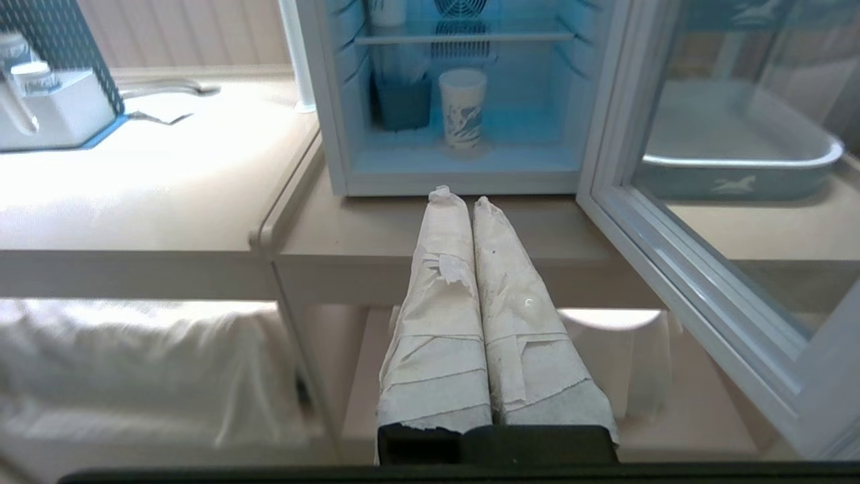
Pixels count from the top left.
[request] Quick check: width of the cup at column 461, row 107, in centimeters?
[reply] 5.5
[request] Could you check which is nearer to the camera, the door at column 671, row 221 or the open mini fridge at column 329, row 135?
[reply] door
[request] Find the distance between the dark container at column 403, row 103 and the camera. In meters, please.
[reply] 0.674
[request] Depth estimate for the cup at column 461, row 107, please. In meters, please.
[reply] 0.605
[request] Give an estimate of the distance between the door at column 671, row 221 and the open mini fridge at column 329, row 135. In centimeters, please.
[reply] 42.1
